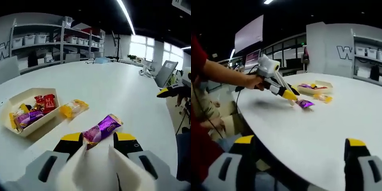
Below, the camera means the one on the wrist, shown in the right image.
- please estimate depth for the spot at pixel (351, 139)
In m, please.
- 0.070 m
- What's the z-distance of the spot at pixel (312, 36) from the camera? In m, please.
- 2.255 m
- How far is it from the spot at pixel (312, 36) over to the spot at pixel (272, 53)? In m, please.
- 2.742 m
